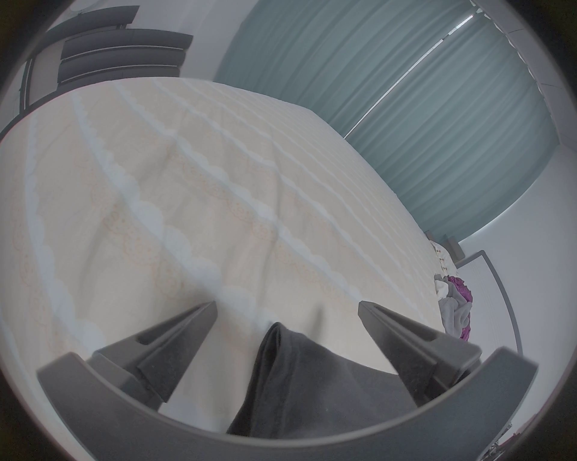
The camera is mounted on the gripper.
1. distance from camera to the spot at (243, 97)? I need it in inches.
That's 13.2 inches.
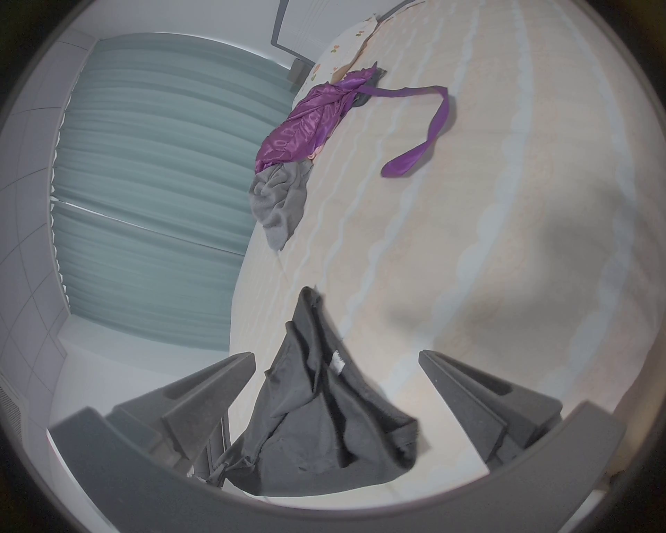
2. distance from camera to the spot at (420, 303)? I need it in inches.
That's 4.6 inches.
